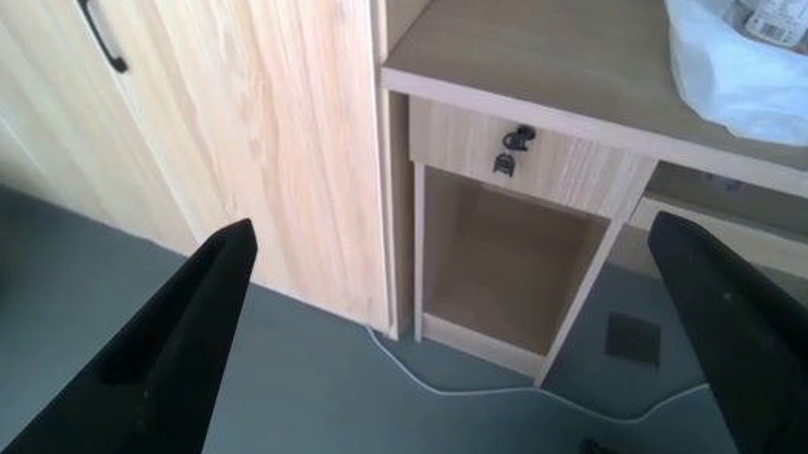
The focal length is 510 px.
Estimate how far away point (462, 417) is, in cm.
103.4
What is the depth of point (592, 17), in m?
0.66
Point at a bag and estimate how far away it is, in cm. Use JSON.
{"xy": [779, 93], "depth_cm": 48.4}
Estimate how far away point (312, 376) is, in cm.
108.0
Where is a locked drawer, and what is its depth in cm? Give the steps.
Location: (569, 170)
Opposite edges: (409, 127), (642, 191)
Apparent size = √((642 − 409)² + (191 − 127)²) = 242 px
True size ≈ 28.8 cm
Distance from the camera = focal length × true size ÷ apparent size = 510 × 28.8 ÷ 242 = 60.7 cm
